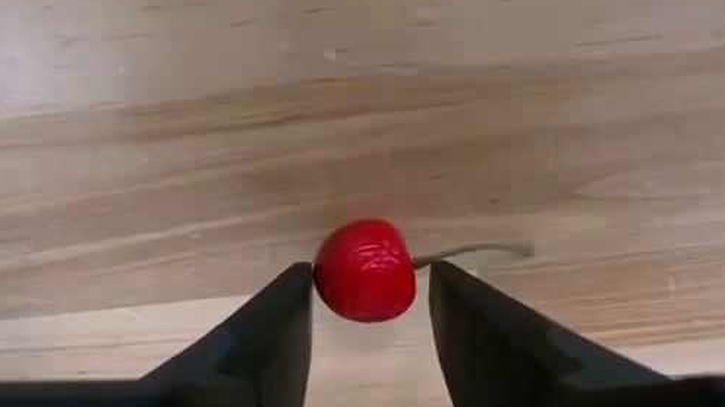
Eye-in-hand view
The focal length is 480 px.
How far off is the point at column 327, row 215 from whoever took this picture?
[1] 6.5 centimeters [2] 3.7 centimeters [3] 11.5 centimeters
3
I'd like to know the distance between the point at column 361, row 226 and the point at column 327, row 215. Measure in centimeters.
1.0 centimeters
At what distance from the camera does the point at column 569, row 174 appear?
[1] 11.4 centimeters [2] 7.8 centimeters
1
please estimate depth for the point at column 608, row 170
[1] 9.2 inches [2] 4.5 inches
2
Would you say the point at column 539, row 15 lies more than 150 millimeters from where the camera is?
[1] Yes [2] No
2
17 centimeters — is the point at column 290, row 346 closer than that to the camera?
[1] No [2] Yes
2
